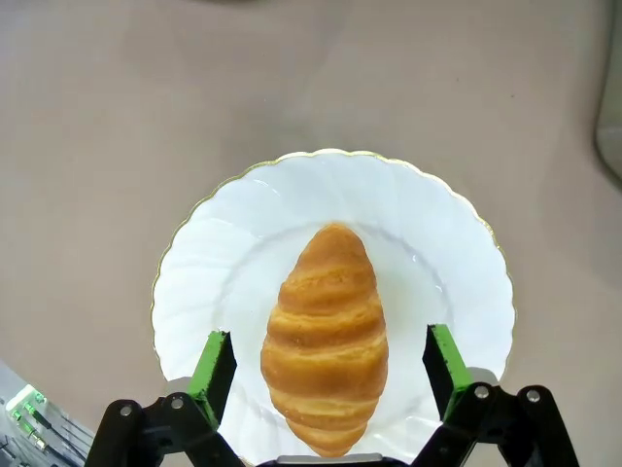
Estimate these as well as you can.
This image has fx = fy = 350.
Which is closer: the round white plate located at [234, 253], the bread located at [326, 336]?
The bread

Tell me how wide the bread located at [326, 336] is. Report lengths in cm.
6.5 centimeters

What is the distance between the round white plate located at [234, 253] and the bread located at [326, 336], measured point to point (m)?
0.070 meters

